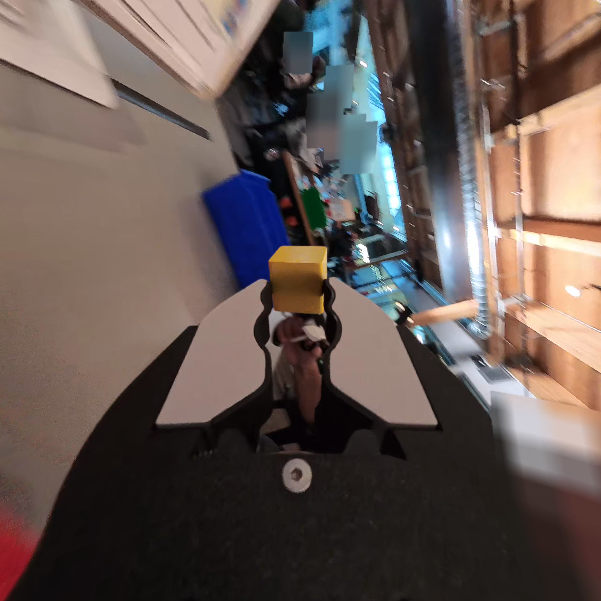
The yellow cube near (298, 282) lies at roughly 13.1cm from the camera.
Seen from the camera, of the spot at (86, 381) and the spot at (477, 80) the further one is the spot at (477, 80).
The depth of the grey worktop near (97, 243) is 27.5cm.
